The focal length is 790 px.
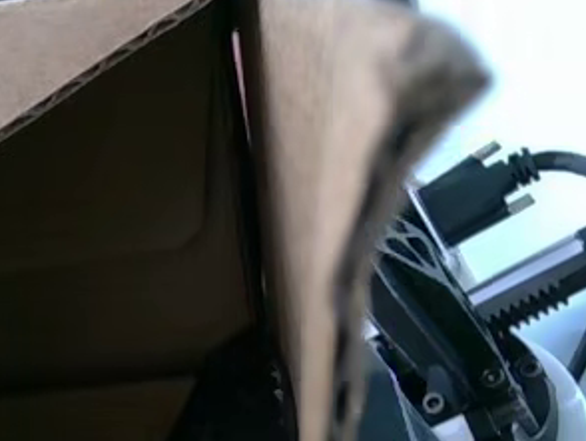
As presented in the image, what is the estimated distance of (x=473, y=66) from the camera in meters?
0.063

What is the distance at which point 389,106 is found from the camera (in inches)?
2.34

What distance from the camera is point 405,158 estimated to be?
2.47 inches

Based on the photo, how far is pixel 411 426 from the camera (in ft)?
0.243

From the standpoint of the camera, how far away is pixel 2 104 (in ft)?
0.190
